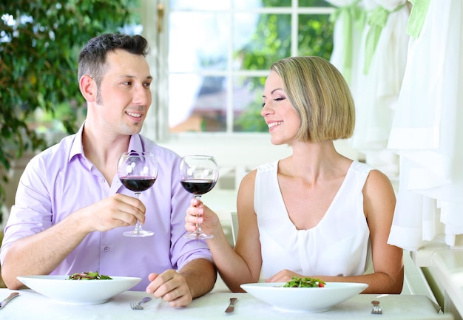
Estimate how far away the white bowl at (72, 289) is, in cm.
252.8
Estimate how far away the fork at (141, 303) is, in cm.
255.4
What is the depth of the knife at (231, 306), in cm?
254.8
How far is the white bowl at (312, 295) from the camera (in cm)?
245.7
